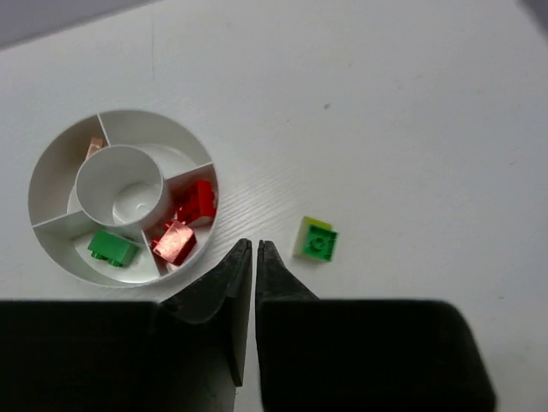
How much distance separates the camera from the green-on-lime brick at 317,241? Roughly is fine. 35cm.
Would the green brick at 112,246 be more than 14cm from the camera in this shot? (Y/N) Y.
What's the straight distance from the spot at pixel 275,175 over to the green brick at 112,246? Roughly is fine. 19cm.
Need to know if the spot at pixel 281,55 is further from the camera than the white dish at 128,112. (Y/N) Y.
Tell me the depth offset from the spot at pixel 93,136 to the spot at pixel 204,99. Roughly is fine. 11cm.
